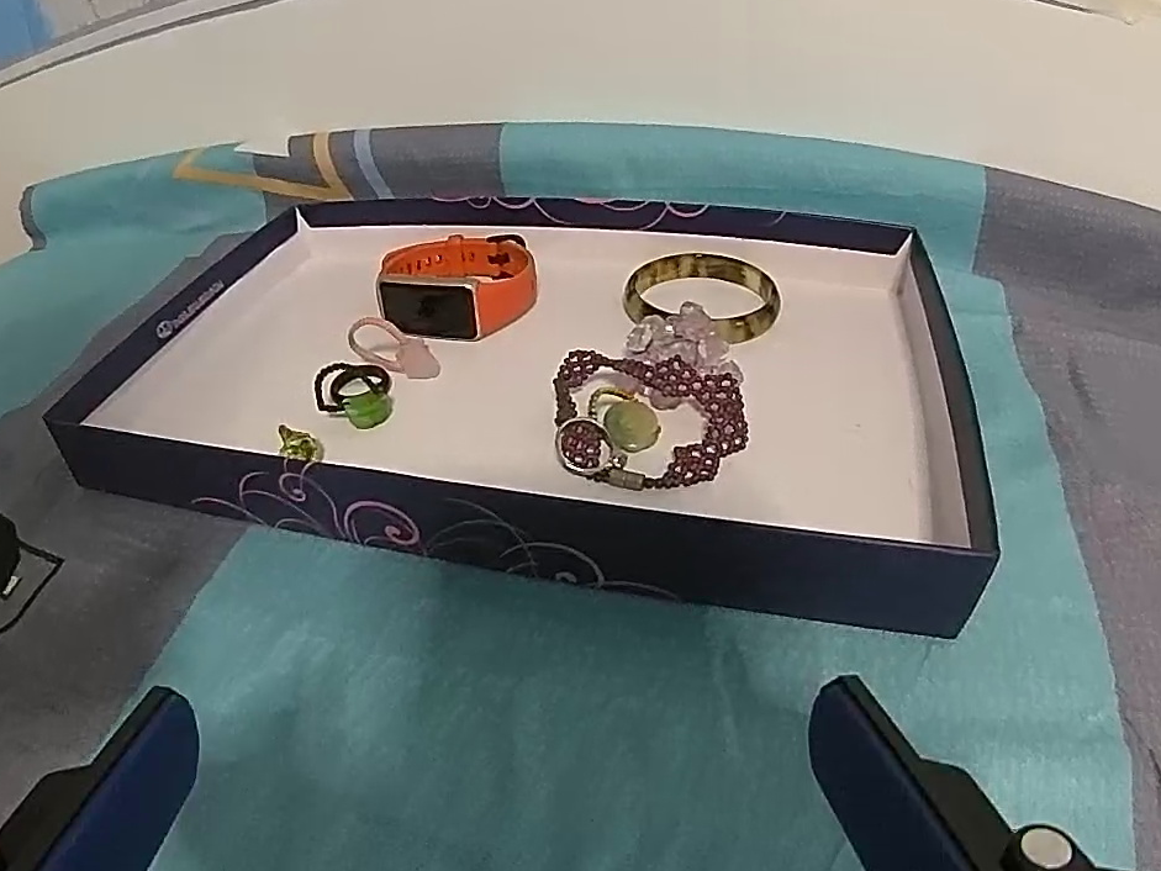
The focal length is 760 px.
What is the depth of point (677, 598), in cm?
18.4
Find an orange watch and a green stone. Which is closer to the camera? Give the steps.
Orange watch: pixel (457, 288), depth ~ 27.4 cm
Green stone: pixel (628, 422), depth ~ 22.6 cm
Compare the depths: 22.6 < 27.4
Closer to the camera: green stone
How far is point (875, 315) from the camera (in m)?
0.274
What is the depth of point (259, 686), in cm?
18.2
